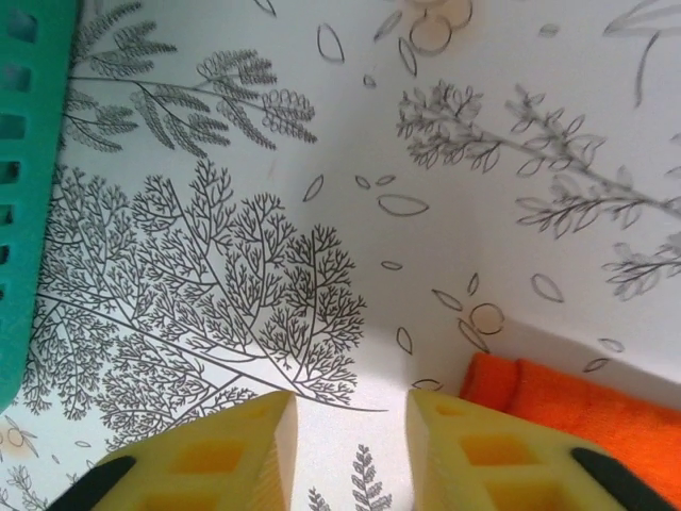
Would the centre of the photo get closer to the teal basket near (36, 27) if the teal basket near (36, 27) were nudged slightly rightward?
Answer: yes
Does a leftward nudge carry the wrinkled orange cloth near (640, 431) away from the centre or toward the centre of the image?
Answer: toward the centre
